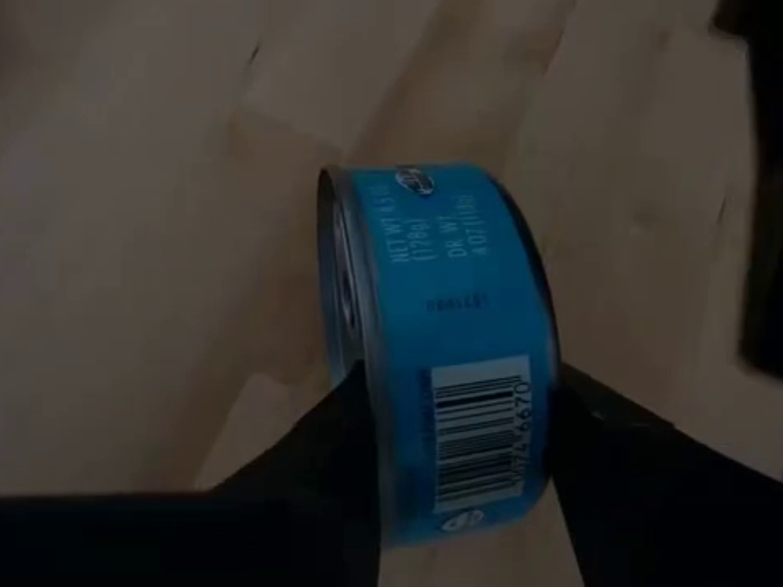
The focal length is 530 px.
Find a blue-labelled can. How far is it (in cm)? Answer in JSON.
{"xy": [437, 299], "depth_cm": 8.7}
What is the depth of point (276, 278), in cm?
16.7
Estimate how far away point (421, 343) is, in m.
0.085
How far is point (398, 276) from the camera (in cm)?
8.7
